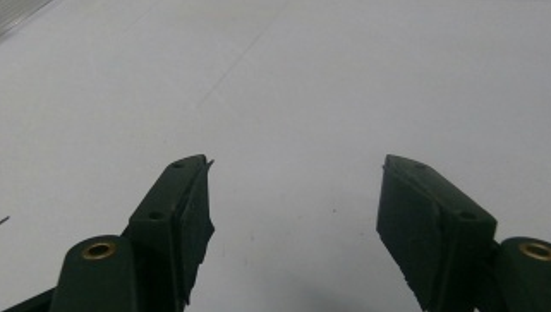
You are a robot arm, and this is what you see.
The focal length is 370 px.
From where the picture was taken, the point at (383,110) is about 18.5 centimeters away.
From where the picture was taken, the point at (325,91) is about 20.2 centimeters away.
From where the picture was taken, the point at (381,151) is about 16.8 centimeters away.
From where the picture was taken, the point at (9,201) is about 19.2 centimeters away.
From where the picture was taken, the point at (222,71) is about 23.4 centimeters away.
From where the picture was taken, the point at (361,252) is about 13.7 centimeters away.
